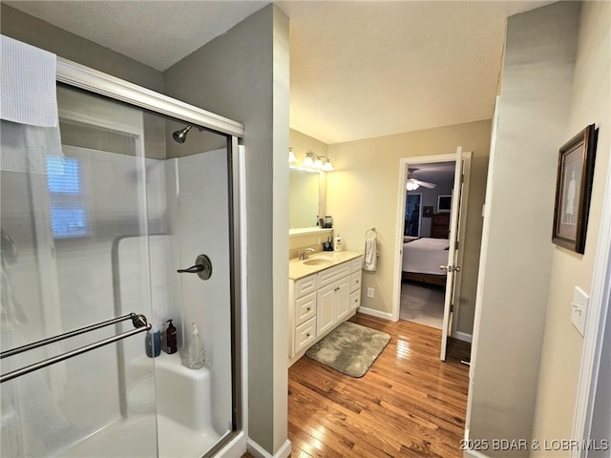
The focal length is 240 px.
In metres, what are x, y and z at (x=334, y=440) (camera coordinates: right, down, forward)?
(0.18, 1.31, 1.48)

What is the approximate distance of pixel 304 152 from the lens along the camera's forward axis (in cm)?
301

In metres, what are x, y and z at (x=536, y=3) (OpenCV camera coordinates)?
(1.05, -1.03, 1.09)

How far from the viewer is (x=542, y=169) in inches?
44.4

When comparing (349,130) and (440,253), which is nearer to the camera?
(349,130)

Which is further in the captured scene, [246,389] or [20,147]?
[246,389]

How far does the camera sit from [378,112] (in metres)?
2.31

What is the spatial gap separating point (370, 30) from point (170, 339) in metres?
2.33

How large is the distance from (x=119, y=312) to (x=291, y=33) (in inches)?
77.2

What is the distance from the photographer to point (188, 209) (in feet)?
5.35

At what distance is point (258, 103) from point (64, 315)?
1553 mm

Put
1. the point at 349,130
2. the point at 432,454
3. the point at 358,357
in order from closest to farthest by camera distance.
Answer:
the point at 432,454
the point at 358,357
the point at 349,130

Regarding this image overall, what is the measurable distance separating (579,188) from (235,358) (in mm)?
1723

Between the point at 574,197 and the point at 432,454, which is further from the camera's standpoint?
the point at 432,454

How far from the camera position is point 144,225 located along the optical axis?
157 centimetres

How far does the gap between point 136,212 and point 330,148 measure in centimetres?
262

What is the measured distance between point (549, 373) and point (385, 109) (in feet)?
7.07

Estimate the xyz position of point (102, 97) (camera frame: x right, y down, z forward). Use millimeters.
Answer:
(-739, -478, 870)

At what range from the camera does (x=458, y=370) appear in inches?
84.7

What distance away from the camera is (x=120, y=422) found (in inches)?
52.3

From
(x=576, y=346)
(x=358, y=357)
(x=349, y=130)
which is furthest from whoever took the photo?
(x=349, y=130)

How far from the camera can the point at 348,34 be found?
1.32 meters

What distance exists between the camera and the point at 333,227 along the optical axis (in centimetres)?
350
